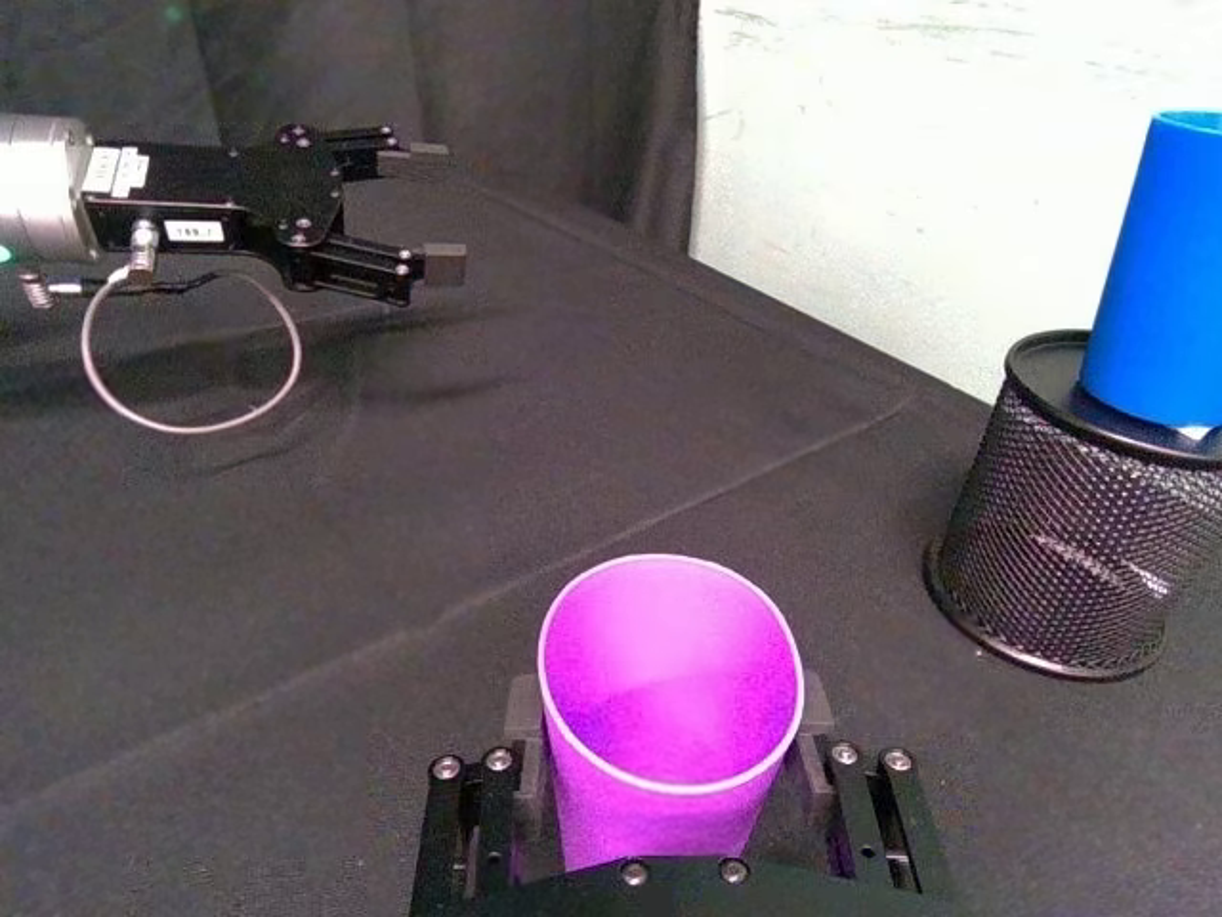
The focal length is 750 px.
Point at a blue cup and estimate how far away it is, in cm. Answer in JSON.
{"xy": [1152, 363], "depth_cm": 22.3}
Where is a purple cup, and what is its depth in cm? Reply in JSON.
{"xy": [669, 654], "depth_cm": 17.3}
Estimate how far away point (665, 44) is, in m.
0.86
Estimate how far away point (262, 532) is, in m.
0.32
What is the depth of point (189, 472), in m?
0.35
